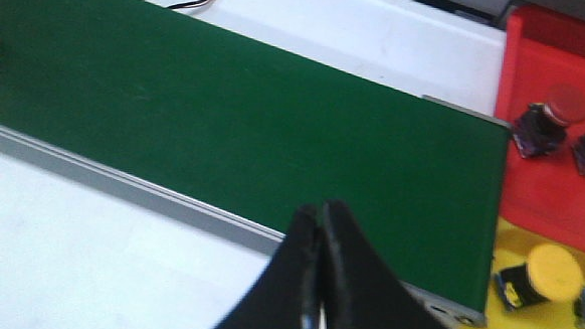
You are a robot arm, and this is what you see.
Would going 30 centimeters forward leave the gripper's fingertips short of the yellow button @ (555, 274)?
No.

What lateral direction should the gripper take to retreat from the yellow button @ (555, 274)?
Left.

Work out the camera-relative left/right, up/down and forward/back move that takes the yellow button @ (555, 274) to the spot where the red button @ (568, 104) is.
Right 4.6 centimeters / up 11.6 centimeters / forward 7.4 centimeters.

